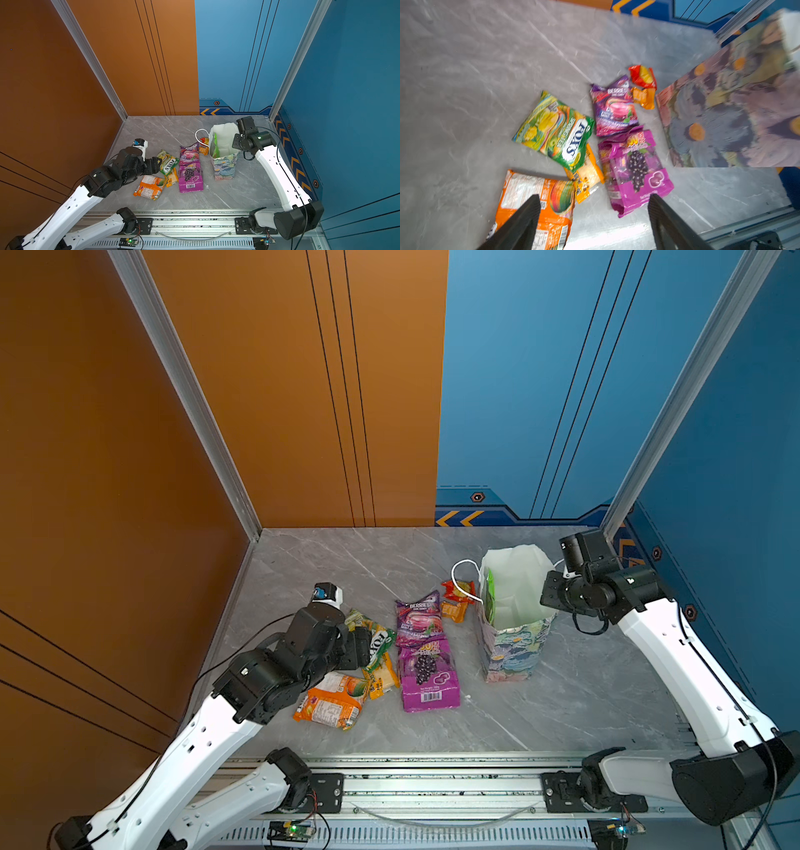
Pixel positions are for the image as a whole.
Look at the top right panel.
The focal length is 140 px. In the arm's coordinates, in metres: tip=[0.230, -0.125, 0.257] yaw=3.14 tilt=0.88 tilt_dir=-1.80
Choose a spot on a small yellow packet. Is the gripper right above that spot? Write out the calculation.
Small yellow packet: pixel (587, 175)
Where the gripper would land: (566, 189)
Offset right in the picture ≈ 0.048 m
Offset up in the picture ≈ 0.027 m
Picture right, in the arm's axes = (cos(yaw), sin(yaw)) = (cos(3.14), sin(3.14)) = (-1.000, 0.002)
Picture up, in the arm's axes = (-sin(yaw), cos(yaw)) = (-0.002, -1.000)
Move = offset right × picture right + offset up × picture up = 0.048 × (-1.000, 0.002) + 0.027 × (-0.002, -1.000) = (-0.048, -0.027) m
New position = tip + move = (0.230, -0.125) + (-0.048, -0.027) = (0.182, -0.152) m
Length of the move = √((-0.048)² + (-0.027)²) = 0.055 m
Lined up (within 0.02 m)? 0.055 ≥ 0.02, so no
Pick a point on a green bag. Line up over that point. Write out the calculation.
Green bag: pixel (555, 131)
Where the gripper would land: (566, 189)
Offset right in the picture ≈ -0.031 m
Offset up in the picture ≈ 0.112 m
Picture right, in the arm's axes = (cos(yaw), sin(yaw)) = (cos(3.14), sin(3.14)) = (-1.000, 0.002)
Picture up, in the arm's axes = (-sin(yaw), cos(yaw)) = (-0.002, -1.000)
Move = offset right × picture right + offset up × picture up = -0.031 × (-1.000, 0.002) + 0.112 × (-0.002, -1.000) = (0.031, -0.112) m
New position = tip + move = (0.230, -0.125) + (0.031, -0.112) = (0.261, -0.237) m
Length of the move = √(0.031² + (-0.112)²) = 0.116 m
Lined up before moving (within 0.02 m)? 0.116 ≥ 0.02, so no
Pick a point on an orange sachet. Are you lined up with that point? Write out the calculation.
Orange sachet: pixel (643, 97)
Where the gripper would land: (566, 189)
Offset right in the picture ≈ 0.214 m
Offset up in the picture ≈ 0.236 m
Picture right, in the arm's axes = (cos(yaw), sin(yaw)) = (cos(3.14), sin(3.14)) = (-1.000, 0.002)
Picture up, in the arm's axes = (-sin(yaw), cos(yaw)) = (-0.002, -1.000)
Move = offset right × picture right + offset up × picture up = 0.214 × (-1.000, 0.002) + 0.236 × (-0.002, -1.000) = (-0.214, -0.236) m
New position = tip + move = (0.230, -0.125) + (-0.214, -0.236) = (0.016, -0.361) m
Length of the move = √((-0.214)² + (-0.236)²) = 0.319 m
Lined up (within 0.02 m)? 0.319 ≥ 0.02, so no
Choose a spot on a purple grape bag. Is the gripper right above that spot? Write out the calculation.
Purple grape bag: pixel (636, 171)
Where the gripper would land: (566, 189)
Offset right in the picture ≈ 0.143 m
Offset up in the picture ≈ 0.033 m
Picture right, in the arm's axes = (cos(yaw), sin(yaw)) = (cos(3.14), sin(3.14)) = (-1.000, 0.002)
Picture up, in the arm's axes = (-sin(yaw), cos(yaw)) = (-0.002, -1.000)
Move = offset right × picture right + offset up × picture up = 0.143 × (-1.000, 0.002) + 0.033 × (-0.002, -1.000) = (-0.143, -0.033) m
New position = tip + move = (0.230, -0.125) + (-0.143, -0.033) = (0.087, -0.158) m
Length of the move = √((-0.143)² + (-0.033)²) = 0.147 m
Lined up (within 0.02 m)? 0.147 ≥ 0.02, so no
